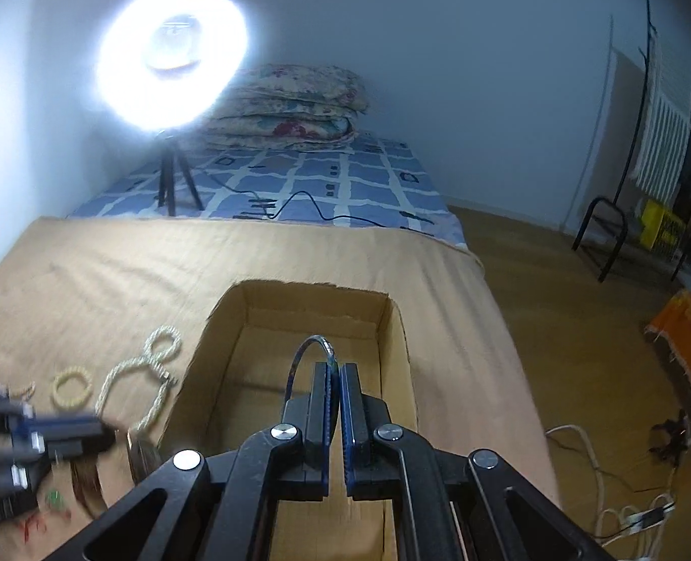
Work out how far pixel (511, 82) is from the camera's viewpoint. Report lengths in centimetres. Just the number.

119.2

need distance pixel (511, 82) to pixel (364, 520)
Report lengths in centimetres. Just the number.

177.3

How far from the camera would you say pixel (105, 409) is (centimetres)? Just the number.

22.2

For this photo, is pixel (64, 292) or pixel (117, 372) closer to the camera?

pixel (117, 372)

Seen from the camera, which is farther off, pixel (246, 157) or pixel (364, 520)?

pixel (246, 157)

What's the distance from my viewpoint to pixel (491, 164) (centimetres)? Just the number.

149.1

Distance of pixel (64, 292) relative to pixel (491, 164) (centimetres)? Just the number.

181.2

